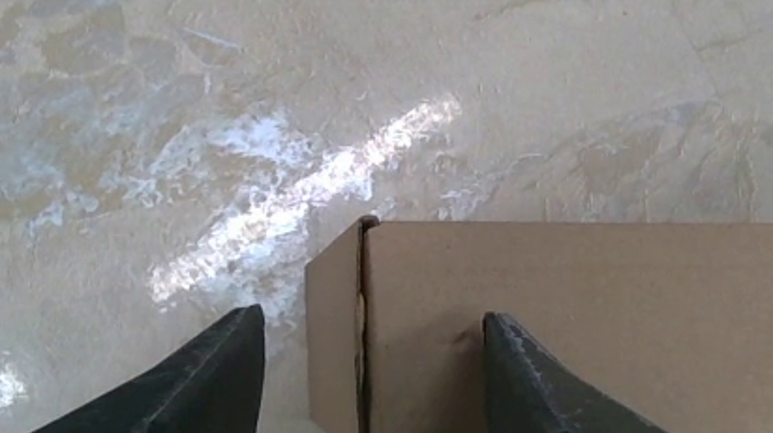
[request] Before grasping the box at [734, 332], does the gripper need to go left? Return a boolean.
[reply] false
